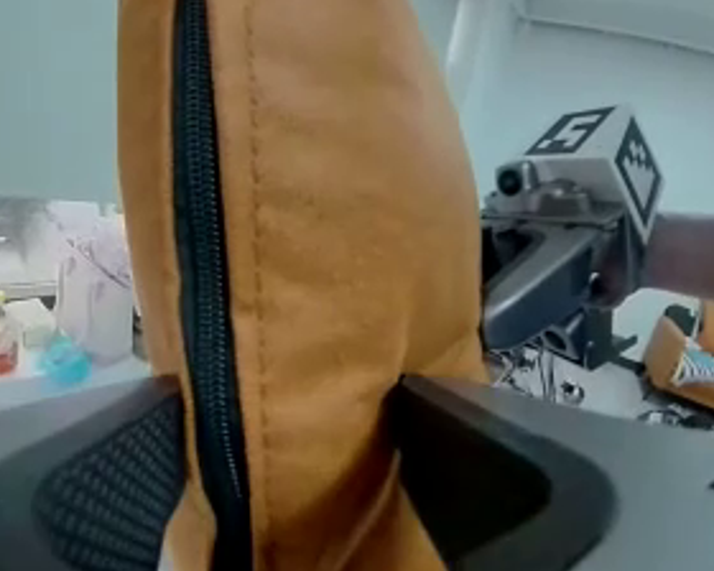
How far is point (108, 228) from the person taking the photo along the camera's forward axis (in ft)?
3.006

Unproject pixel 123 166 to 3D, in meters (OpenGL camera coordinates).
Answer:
(-0.052, 0.025, -0.074)

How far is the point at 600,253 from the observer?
204 mm

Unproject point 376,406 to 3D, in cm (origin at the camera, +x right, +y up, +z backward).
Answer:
(0.5, -3.1, -9.9)

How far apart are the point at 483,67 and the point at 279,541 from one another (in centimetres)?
316.6

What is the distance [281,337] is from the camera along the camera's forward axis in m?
0.082

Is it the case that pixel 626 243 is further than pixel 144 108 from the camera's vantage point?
Yes

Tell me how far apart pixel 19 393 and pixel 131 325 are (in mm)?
333

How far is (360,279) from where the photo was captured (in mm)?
92

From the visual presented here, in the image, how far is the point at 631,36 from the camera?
8.617ft

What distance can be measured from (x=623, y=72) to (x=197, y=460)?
396.7 centimetres

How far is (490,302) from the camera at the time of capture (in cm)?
16.2

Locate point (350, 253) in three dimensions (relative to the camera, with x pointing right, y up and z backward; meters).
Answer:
(-0.001, 0.007, -0.089)

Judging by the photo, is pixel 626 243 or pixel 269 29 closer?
pixel 269 29

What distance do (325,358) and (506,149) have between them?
359.2cm

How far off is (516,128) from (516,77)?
0.489 m

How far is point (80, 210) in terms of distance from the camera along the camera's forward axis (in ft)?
3.538

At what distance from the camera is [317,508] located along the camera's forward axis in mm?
96

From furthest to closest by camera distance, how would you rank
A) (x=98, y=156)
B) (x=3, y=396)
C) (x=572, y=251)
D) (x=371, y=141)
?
1. (x=98, y=156)
2. (x=3, y=396)
3. (x=572, y=251)
4. (x=371, y=141)

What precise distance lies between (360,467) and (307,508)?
1.7cm

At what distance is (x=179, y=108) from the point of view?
6.5cm

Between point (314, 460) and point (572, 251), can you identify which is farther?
point (572, 251)

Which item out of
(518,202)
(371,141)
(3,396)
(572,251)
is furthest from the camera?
(3,396)
